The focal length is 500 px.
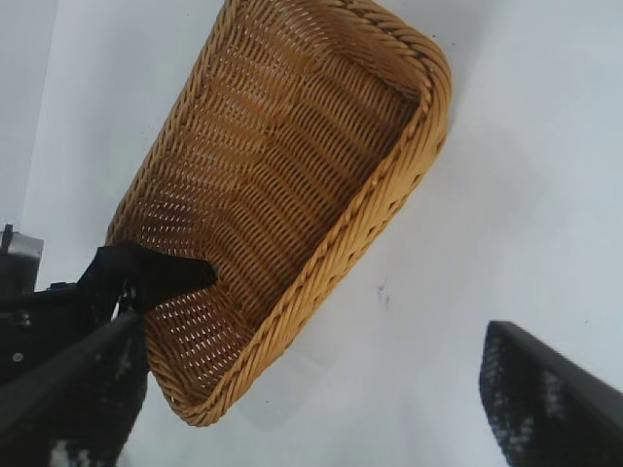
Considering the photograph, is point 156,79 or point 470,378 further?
point 156,79

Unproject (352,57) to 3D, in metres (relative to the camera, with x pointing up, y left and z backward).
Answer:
(0.117, -0.028, -0.345)

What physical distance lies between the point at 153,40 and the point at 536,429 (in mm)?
508

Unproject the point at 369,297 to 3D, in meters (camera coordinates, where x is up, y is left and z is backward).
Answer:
(-0.049, -0.038, -0.333)

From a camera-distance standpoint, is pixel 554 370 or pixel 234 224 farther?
pixel 234 224

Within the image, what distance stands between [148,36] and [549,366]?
51.4 centimetres

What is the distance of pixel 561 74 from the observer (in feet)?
0.907

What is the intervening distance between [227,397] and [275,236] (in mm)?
129

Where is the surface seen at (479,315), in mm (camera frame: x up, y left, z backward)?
(-53, -98, -290)

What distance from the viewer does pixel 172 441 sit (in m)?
0.443

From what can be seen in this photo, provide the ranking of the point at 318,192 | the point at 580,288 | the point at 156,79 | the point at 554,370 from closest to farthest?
the point at 554,370 < the point at 580,288 < the point at 318,192 < the point at 156,79

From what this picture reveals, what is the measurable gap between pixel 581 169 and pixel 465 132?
68mm

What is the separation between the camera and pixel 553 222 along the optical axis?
27.3 centimetres

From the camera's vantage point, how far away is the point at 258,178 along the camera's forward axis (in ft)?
1.311

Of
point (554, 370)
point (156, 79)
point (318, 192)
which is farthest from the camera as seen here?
point (156, 79)

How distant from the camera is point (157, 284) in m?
0.338

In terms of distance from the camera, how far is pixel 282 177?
384 millimetres

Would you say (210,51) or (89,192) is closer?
(210,51)

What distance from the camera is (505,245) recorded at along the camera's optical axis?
28.5 centimetres

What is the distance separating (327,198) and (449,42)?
0.430 ft

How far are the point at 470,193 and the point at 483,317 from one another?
0.074 metres

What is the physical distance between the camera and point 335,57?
1.181ft

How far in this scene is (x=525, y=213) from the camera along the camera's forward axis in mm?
281
